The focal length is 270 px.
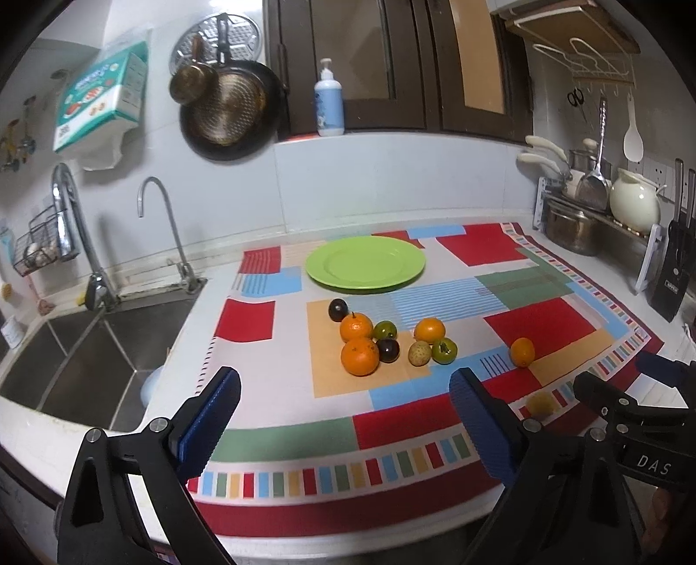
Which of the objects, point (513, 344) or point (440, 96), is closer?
point (513, 344)

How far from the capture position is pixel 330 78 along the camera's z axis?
0.43m

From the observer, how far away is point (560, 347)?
264mm

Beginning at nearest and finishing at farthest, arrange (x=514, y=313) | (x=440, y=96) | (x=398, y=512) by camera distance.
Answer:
(x=398, y=512) < (x=514, y=313) < (x=440, y=96)

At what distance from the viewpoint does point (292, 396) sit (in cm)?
25.8

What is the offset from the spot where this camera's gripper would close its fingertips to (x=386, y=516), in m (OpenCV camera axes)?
(0.031, 0.132, 0.018)

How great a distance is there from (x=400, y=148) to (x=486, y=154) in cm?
23.9

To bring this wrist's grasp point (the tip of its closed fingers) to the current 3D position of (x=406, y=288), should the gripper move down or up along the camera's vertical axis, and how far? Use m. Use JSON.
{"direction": "up", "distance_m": 0.046}

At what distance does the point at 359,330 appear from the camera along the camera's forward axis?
301 millimetres

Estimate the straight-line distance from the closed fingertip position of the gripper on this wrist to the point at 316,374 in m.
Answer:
0.17

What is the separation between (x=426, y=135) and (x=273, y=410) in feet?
1.98

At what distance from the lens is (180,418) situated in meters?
0.07

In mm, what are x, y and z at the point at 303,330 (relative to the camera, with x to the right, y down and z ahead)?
(-55, 47, 351)

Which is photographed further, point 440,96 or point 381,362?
point 440,96

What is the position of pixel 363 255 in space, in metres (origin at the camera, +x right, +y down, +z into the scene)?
(0.036, -0.079, 0.526)

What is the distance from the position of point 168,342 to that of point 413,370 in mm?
555

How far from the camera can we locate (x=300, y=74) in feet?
1.47

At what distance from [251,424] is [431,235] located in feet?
1.78

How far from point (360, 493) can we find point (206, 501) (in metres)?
0.13

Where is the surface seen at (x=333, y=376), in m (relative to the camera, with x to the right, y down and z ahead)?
(-0.012, 0.088, 0.280)

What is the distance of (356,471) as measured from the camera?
186 mm

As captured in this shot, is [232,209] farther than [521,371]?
Yes

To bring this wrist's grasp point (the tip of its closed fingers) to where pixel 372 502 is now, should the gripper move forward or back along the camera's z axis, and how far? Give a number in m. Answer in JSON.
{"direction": "forward", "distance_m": 0.029}

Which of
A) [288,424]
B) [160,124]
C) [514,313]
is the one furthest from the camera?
[160,124]

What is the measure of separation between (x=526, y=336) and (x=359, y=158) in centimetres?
46.5

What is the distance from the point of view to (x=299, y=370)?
0.953ft

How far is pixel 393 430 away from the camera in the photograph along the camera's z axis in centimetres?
21.6
